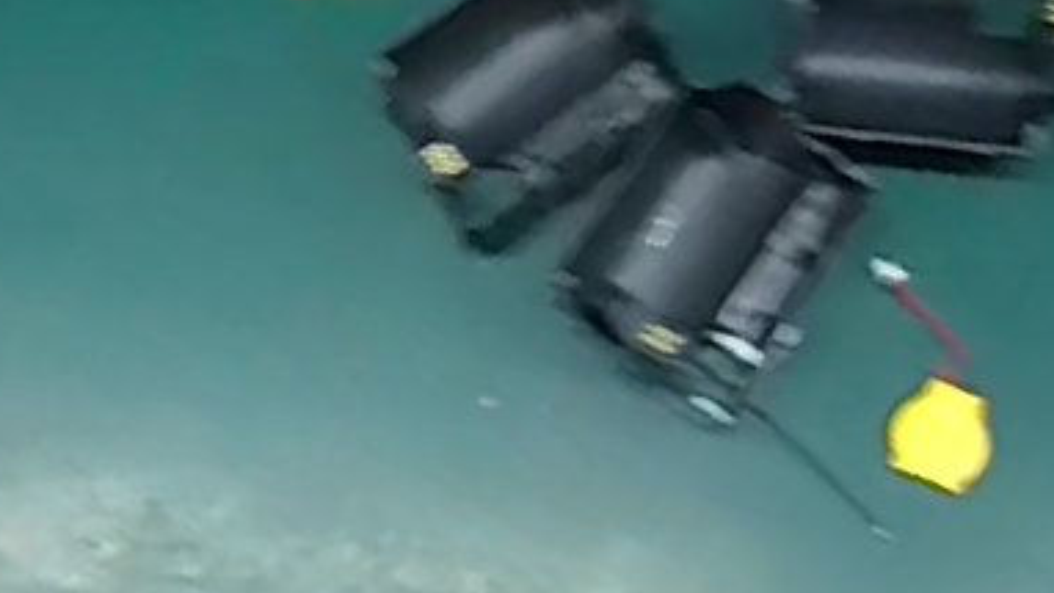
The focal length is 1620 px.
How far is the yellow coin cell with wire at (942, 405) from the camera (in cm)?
39.8
